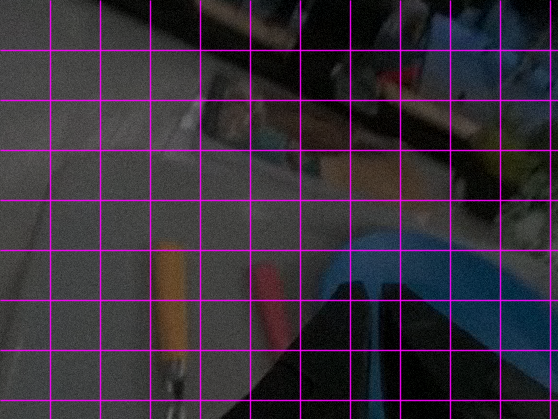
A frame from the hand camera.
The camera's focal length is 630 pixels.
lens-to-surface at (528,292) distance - 0.479 meters
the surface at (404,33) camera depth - 0.665 meters
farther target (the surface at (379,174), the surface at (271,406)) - The surface at (379,174)
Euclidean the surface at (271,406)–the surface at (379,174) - 0.540 meters
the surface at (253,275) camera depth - 0.410 meters
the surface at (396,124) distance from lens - 0.696 meters
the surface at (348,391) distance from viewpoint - 0.068 meters
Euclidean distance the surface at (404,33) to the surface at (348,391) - 0.645 meters
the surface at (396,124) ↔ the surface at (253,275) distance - 0.350 meters
